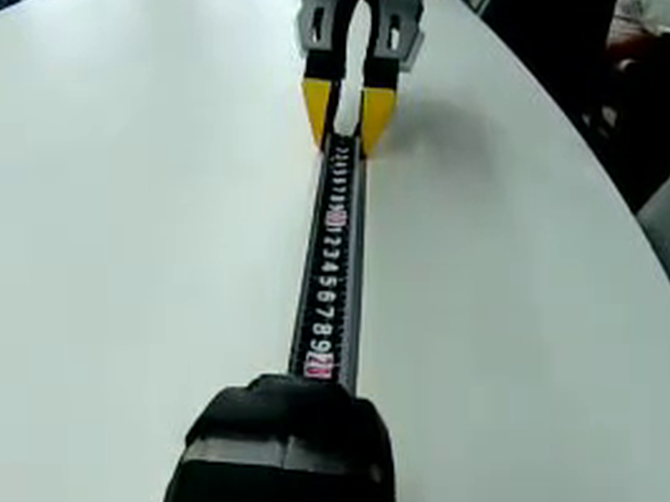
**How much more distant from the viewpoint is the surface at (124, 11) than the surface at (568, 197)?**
~494 millimetres

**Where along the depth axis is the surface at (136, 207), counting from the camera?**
~298 millimetres

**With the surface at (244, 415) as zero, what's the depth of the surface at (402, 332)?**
~136 millimetres

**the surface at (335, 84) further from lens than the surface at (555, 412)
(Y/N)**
Y

